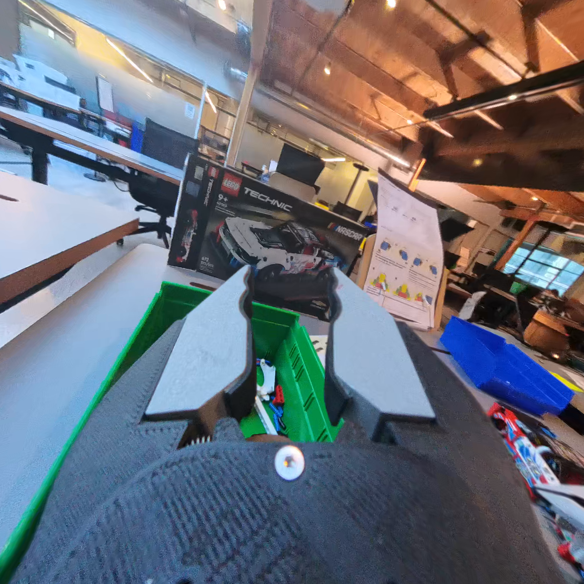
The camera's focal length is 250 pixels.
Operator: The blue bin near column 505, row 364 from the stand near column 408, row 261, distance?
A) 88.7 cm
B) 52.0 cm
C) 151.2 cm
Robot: B
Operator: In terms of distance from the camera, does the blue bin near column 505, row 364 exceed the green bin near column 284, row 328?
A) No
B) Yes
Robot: B
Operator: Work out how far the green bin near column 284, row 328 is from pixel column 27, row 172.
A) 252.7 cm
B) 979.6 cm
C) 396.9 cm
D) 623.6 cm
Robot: C
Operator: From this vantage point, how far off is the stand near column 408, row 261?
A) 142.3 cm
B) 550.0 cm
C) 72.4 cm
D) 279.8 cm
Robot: C
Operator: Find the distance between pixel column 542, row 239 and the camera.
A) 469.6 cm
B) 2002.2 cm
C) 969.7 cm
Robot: A
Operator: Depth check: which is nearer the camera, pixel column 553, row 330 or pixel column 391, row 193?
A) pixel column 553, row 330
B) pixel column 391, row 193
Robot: B
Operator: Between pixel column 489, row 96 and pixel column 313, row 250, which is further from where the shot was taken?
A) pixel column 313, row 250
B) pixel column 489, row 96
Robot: B
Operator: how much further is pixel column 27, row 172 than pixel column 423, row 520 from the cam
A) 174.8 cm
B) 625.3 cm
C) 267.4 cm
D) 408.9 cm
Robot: C
